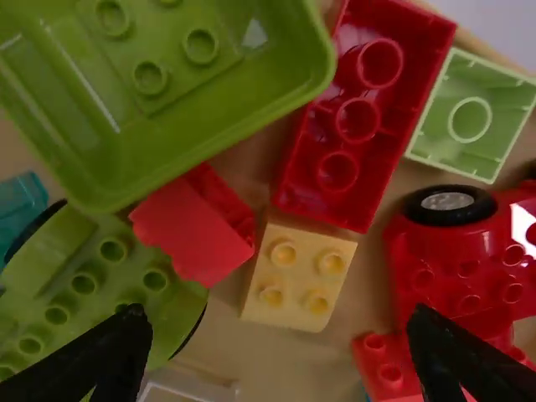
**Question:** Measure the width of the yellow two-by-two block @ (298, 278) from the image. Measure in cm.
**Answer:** It measures about 3.3 cm.

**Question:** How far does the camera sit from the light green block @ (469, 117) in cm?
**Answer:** 9.9 cm from the camera.

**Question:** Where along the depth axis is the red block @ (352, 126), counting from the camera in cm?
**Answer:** Maybe 9.8 cm.

